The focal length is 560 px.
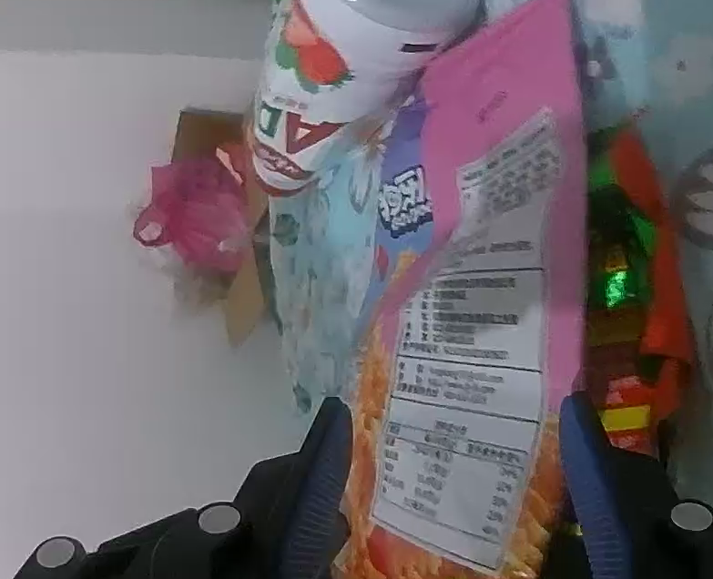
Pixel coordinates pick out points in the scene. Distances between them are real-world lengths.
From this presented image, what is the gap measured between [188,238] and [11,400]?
63.2 cm

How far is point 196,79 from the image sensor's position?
0.989 m

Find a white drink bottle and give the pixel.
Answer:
(354, 42)

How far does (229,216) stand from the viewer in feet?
3.480

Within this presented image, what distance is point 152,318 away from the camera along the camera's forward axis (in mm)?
1337

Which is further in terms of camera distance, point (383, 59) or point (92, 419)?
point (92, 419)

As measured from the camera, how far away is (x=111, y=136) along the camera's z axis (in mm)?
1055

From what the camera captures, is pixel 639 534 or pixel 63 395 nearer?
pixel 639 534

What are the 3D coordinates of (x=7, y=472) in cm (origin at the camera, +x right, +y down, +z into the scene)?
(-86.3, 43.3, 111.7)

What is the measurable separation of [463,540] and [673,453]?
60 mm

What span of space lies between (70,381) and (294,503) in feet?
4.444

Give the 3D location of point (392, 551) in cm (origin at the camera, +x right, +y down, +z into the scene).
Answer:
(0.9, 8.5, 16.9)

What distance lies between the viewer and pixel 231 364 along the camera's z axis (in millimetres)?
1397

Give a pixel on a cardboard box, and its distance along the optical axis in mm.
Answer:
(244, 298), 1060 mm

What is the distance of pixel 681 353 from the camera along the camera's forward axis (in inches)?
4.33

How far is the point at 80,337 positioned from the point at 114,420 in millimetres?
213

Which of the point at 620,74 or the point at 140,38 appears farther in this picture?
the point at 140,38

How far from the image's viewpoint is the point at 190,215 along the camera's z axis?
1.091 metres

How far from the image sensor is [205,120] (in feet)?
3.584
